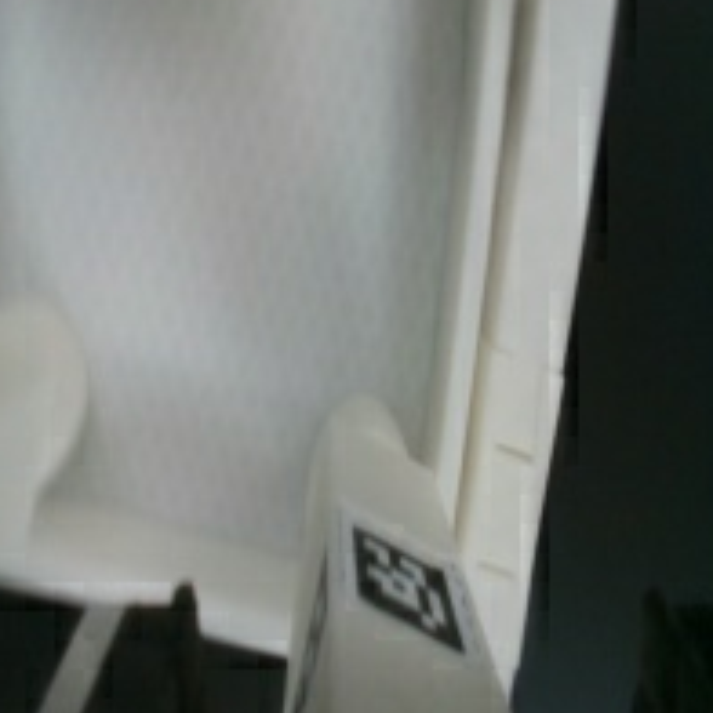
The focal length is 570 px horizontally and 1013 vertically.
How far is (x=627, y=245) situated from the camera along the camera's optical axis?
0.611 ft

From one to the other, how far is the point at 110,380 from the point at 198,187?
0.044m

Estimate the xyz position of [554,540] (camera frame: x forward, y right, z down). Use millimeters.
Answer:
(195, 68, 35)

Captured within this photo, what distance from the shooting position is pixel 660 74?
181 mm

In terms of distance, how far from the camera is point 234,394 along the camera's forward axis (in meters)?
0.185

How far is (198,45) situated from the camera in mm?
173

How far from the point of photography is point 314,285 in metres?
0.182

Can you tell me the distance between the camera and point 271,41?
17.4cm

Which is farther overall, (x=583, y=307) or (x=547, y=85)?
(x=583, y=307)

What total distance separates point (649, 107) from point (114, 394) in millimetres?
178

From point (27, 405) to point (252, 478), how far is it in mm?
65

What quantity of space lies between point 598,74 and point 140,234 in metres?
0.135

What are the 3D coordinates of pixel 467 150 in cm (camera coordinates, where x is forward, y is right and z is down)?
(16.3, 3.2, -3.3)

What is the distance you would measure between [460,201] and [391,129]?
1.05 inches

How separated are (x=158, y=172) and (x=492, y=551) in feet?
0.388

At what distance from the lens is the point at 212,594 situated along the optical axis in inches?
7.01

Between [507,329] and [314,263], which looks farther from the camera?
[314,263]

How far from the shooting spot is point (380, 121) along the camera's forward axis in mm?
177

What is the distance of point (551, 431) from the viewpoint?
0.162 meters

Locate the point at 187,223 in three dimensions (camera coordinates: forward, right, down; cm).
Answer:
(17.8, -5.2, -2.3)

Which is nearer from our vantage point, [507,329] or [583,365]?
[507,329]
